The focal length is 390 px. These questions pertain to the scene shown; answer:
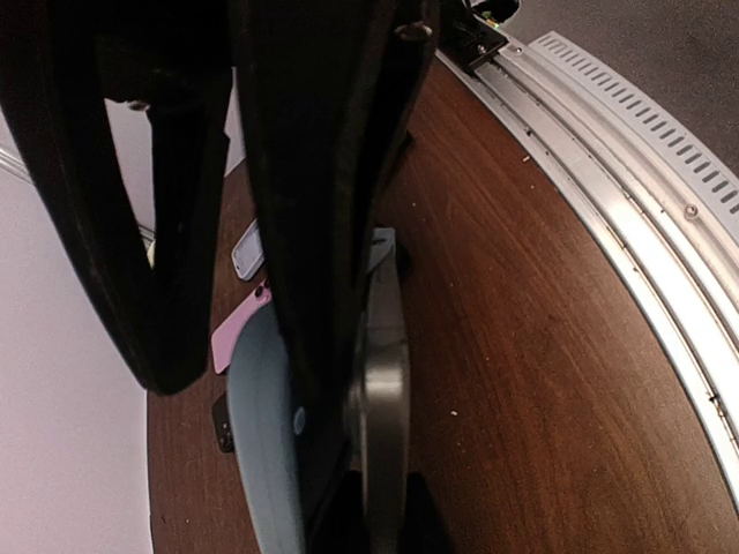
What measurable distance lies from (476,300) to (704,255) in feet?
0.595

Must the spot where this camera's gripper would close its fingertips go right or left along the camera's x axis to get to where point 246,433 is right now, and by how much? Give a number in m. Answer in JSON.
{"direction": "left", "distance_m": 0.023}

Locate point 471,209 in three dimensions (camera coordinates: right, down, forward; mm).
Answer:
(82, -72, 340)

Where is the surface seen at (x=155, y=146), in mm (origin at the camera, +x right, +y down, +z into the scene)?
(-55, -35, 81)

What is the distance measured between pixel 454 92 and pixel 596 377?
34.8 centimetres

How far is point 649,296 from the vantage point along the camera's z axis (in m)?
0.223

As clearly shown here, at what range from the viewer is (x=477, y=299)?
305mm

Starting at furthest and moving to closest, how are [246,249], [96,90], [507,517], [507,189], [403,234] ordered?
1. [246,249]
2. [403,234]
3. [507,189]
4. [507,517]
5. [96,90]

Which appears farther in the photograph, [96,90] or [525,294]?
[525,294]

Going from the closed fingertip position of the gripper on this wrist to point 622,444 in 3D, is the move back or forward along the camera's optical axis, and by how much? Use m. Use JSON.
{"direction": "forward", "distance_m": 0.108}

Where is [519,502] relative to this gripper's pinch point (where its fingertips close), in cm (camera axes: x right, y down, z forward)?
(9.3, 9.2, 13.3)

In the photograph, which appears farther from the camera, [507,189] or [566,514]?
[507,189]

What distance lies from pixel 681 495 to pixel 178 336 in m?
0.270

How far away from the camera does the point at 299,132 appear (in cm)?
4.0

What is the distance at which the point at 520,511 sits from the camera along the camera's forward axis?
0.222 m

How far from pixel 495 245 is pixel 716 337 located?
0.188m

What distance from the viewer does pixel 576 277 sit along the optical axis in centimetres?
26.1

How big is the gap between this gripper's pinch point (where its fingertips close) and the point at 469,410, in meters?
0.195

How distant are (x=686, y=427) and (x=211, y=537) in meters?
0.496

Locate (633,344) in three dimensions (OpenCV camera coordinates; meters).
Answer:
(0.168, 0.037, 0.220)

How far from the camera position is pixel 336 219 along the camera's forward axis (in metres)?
0.046

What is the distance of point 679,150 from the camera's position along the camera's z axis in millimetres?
234

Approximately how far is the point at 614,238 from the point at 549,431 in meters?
0.148

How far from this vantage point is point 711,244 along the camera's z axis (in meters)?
0.202

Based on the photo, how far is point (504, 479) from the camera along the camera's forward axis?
9.39 inches

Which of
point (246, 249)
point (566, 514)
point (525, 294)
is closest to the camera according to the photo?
point (566, 514)

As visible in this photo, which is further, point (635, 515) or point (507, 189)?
point (507, 189)
